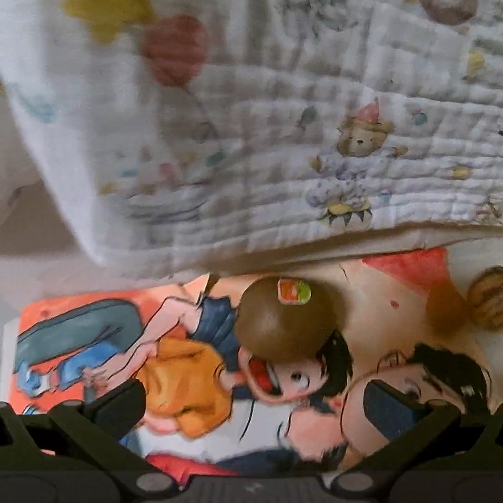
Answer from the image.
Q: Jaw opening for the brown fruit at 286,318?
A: 0.067 meters.
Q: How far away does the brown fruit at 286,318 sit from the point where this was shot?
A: 0.207 meters.
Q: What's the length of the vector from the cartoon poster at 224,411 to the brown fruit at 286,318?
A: 0.072 meters.
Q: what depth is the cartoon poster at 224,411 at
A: 0.211 meters.
